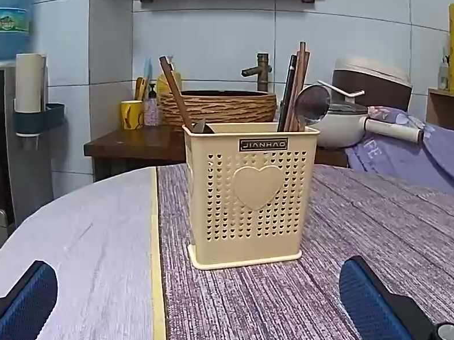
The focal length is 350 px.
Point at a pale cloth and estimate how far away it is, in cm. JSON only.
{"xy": [84, 262], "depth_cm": 39.2}
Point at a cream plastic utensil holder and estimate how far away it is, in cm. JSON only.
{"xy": [249, 194], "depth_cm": 37.0}
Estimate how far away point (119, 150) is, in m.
1.050
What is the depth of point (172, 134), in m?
1.201
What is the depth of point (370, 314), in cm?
8.5
